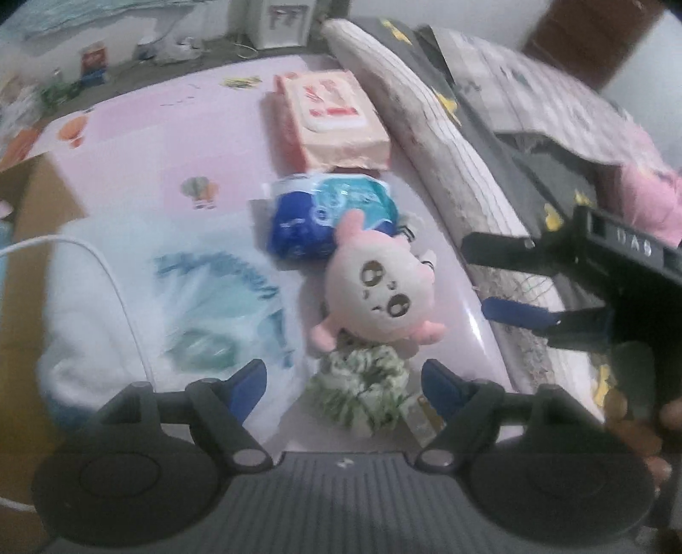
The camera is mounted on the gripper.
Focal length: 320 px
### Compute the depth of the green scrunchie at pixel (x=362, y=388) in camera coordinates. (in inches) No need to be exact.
About 10 in

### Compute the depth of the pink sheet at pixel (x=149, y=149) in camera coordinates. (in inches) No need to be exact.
About 13 in

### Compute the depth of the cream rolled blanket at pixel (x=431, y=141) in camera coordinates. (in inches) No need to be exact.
About 13 in

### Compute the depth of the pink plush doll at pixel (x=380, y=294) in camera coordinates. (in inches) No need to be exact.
About 9 in

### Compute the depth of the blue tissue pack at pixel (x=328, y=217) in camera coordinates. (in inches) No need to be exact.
About 11 in

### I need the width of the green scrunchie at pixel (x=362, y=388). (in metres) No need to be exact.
About 0.08 m

